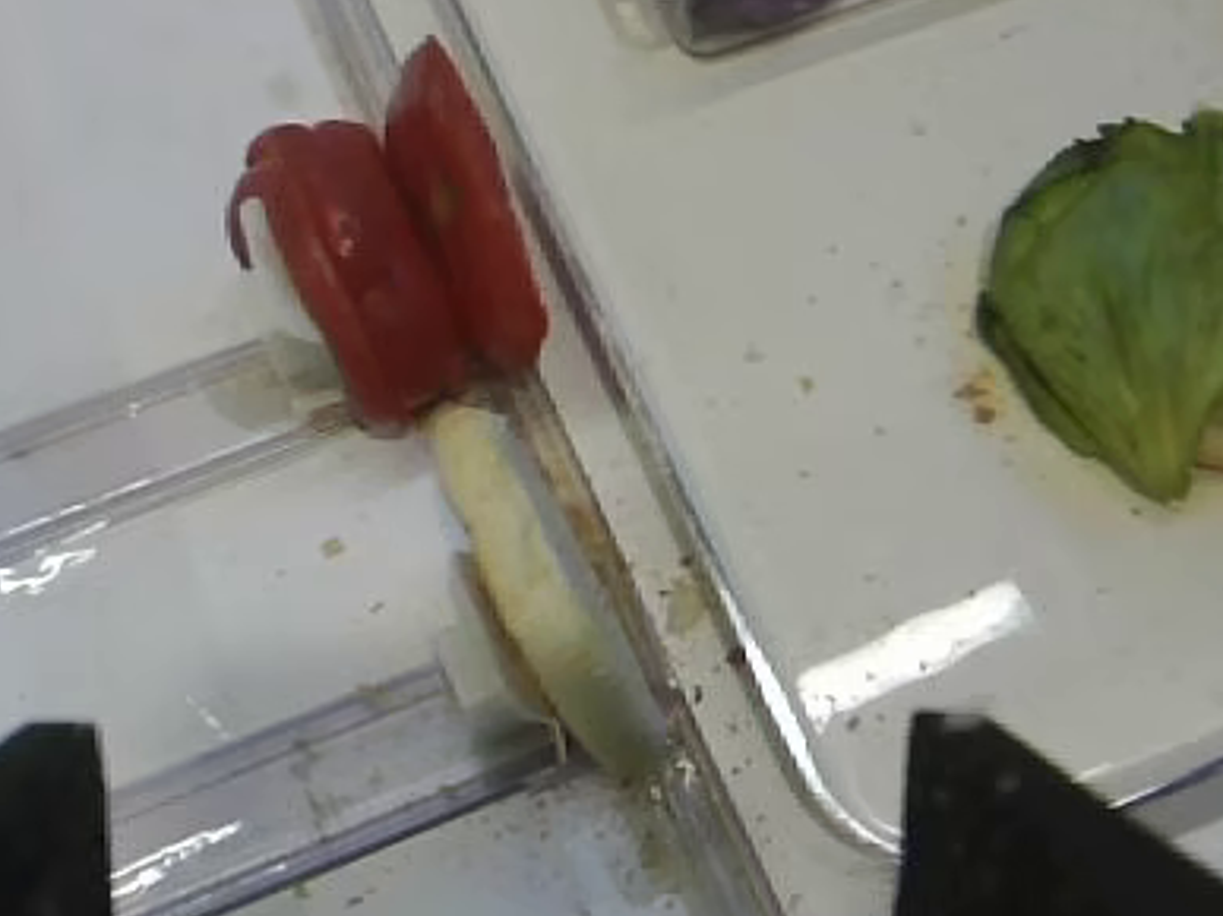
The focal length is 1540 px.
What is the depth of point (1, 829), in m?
0.097
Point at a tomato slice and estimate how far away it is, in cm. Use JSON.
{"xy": [444, 162], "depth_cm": 35.9}
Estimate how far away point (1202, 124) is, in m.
0.389
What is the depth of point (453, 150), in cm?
35.6
